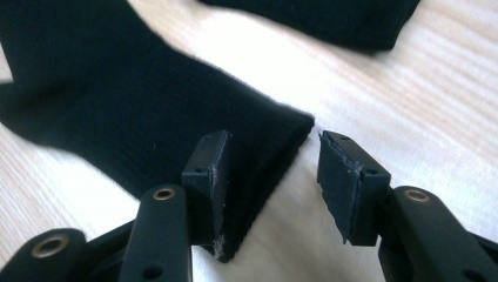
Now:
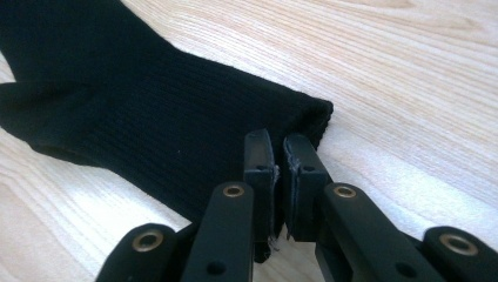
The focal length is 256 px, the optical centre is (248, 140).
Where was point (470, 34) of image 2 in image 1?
out of view
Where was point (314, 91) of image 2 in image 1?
out of view
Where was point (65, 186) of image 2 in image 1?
[196, 21]
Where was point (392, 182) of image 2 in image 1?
[486, 27]
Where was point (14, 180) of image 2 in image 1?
[150, 16]
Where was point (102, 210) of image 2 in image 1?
[233, 37]
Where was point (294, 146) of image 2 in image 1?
on the gripper
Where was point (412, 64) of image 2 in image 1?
out of view
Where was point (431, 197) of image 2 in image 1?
out of view
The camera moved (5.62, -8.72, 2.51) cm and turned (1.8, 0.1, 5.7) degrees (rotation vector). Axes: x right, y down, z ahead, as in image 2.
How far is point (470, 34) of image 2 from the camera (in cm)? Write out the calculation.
In image 1: out of view, so can't triangulate
Depth ~ 13.9 cm
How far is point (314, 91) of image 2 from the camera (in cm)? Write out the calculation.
In image 1: out of view, so can't triangulate
Depth ~ 13.6 cm
